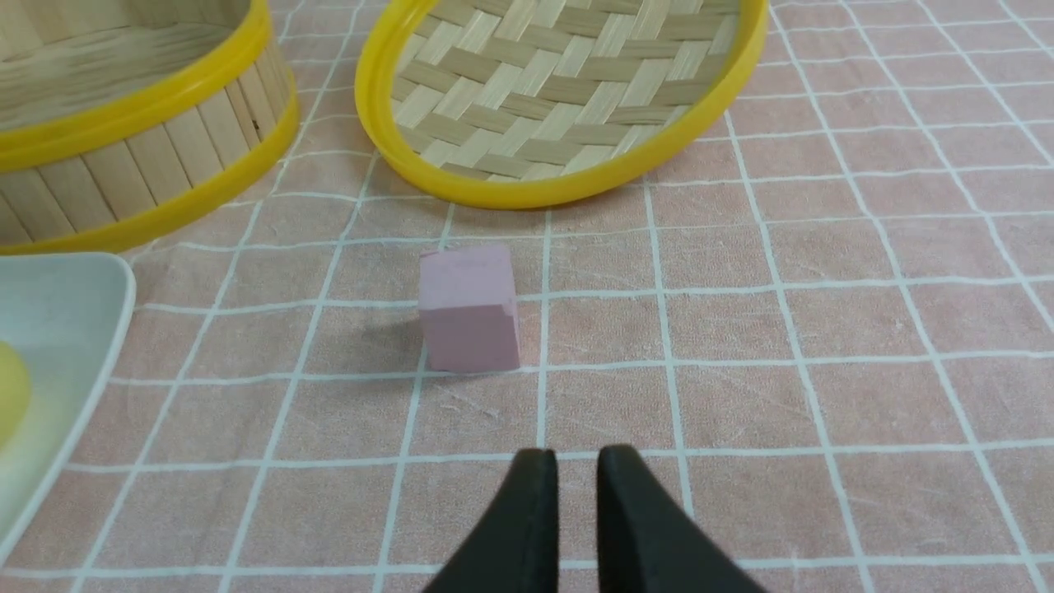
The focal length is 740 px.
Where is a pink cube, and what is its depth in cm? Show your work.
Location: (466, 301)
Edge pixels: (462, 247), (473, 371)
Apparent size = √((473 - 462)² + (371 - 247)²) = 124 px
Real size ≈ 4.8 cm
Depth = focal length × real size / apparent size = 740 × 4.8 / 124 = 28.6 cm
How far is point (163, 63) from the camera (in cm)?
46.6
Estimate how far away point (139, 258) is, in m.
0.360
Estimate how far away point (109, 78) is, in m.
0.457
